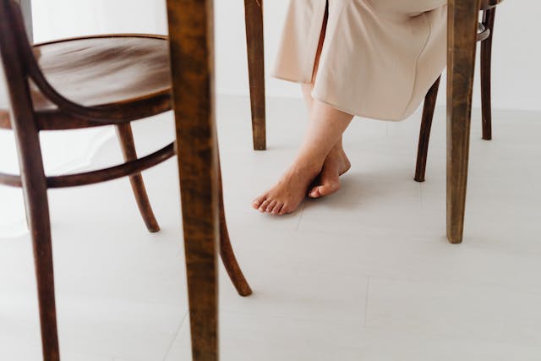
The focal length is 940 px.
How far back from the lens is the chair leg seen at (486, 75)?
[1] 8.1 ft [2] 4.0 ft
[1] 8.1 ft
